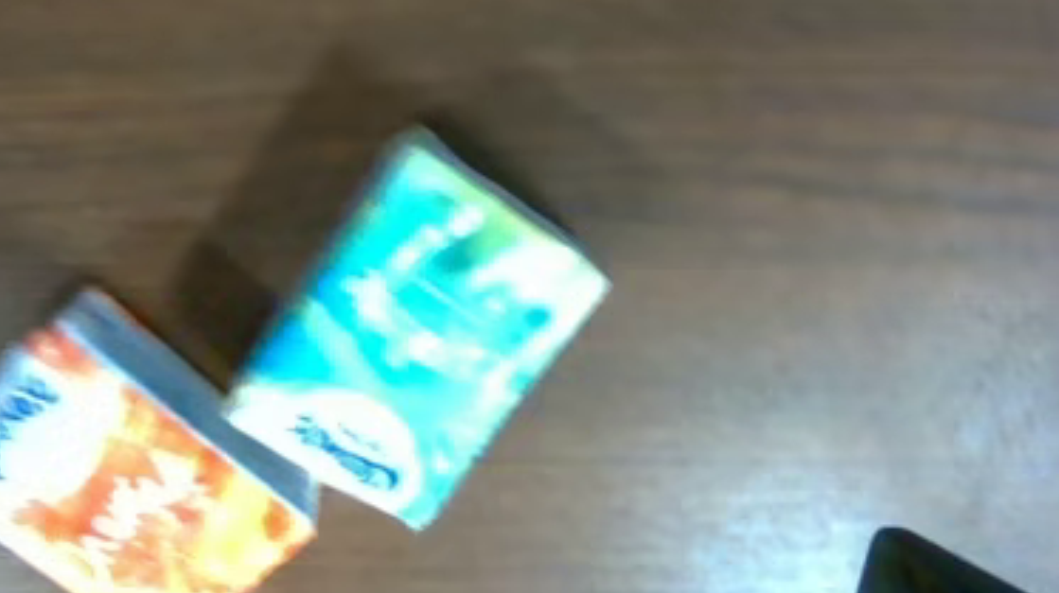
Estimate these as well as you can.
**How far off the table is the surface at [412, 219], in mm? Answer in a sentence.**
It's 26 millimetres up.

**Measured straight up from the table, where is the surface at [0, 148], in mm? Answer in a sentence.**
It's 0 millimetres up.

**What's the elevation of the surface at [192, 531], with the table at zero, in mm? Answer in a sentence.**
Its height is 27 millimetres.

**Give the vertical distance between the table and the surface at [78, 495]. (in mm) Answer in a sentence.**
Its height is 27 millimetres.

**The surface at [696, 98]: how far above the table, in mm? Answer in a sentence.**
Its height is 0 millimetres.

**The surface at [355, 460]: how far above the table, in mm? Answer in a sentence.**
It's 27 millimetres up.

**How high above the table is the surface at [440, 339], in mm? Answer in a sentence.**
It's 26 millimetres up.

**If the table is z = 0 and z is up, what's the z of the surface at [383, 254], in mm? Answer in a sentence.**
It's 27 millimetres up.

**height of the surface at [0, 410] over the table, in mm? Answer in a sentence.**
It's 26 millimetres up.

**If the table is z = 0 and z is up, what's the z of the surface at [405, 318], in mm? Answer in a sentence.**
It's 27 millimetres up.

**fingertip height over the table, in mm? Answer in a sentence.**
The tips are 128 millimetres up.

